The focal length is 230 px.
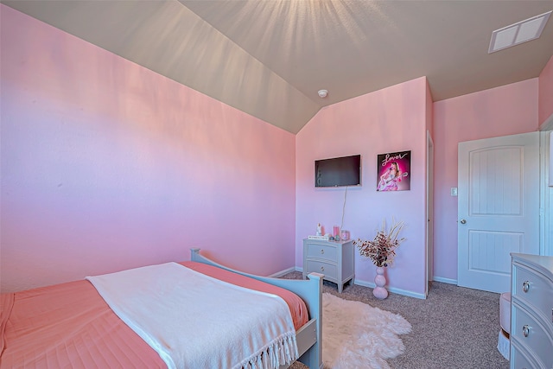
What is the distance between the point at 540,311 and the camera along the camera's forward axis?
114 centimetres

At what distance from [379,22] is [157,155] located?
2.26 m

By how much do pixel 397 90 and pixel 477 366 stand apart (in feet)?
9.21

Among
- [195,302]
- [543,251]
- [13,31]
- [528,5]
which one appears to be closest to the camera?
[195,302]

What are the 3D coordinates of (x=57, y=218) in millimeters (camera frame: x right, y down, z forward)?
(-1509, 232, 1584)

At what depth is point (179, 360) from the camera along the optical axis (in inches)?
31.4

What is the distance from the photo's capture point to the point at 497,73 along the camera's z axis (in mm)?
2646

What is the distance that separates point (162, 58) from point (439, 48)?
8.64 feet

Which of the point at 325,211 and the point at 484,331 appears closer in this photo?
the point at 484,331

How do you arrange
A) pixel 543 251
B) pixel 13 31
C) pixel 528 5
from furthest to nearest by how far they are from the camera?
pixel 543 251 > pixel 528 5 > pixel 13 31

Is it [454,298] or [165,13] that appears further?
[454,298]

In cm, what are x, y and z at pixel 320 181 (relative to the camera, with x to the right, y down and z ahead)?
(68, -4, 350)

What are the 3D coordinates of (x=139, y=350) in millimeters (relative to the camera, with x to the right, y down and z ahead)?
(-500, 606, 839)

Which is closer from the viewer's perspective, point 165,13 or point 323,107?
point 165,13

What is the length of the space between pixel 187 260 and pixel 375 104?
3010 mm

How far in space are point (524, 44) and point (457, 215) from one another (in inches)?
80.0

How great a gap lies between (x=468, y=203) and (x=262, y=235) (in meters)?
2.81

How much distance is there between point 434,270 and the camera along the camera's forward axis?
3354 mm

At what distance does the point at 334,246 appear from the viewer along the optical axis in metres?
2.94

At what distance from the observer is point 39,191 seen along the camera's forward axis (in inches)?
59.9

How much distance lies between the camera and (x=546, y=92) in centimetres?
248

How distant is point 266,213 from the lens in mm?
3293

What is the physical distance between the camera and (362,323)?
2.10 metres
